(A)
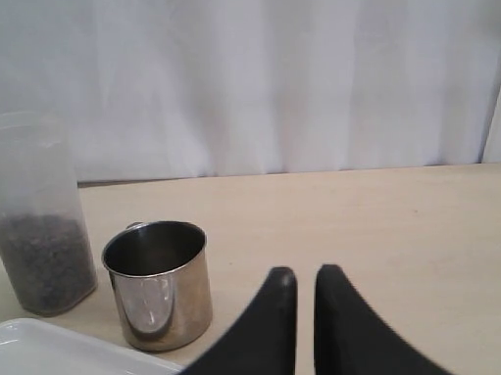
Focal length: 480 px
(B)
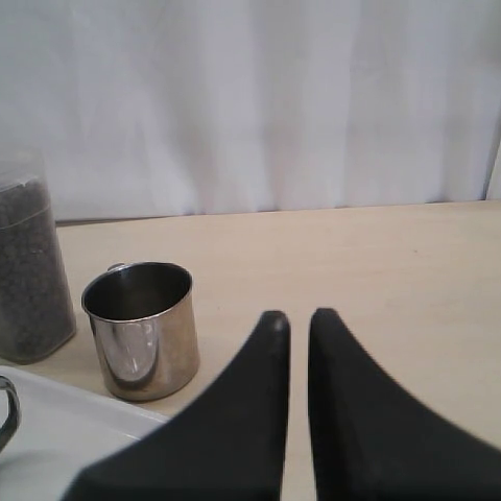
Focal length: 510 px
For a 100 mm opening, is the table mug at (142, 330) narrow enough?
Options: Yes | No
Yes
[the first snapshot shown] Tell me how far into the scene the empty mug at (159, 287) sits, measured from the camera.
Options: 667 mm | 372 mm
372 mm
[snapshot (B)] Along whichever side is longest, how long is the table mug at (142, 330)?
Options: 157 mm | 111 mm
111 mm
